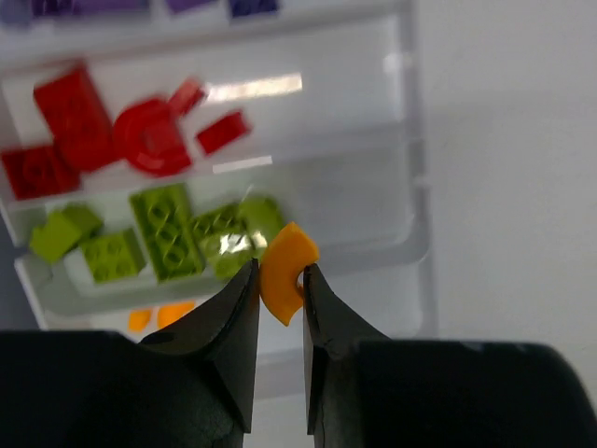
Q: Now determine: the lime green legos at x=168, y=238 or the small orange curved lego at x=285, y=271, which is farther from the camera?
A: The lime green legos is deeper.
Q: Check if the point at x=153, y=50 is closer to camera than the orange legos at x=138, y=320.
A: yes
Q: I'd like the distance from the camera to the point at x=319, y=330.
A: Looks like 3.2 in.
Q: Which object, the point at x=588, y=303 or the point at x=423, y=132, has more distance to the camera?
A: The point at x=588, y=303 lies farther out.
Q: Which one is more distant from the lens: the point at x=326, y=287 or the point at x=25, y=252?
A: The point at x=25, y=252 is more distant.
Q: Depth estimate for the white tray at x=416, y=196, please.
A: Close to 10.1 in.
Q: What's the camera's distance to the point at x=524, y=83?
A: It's about 9.5 in away.
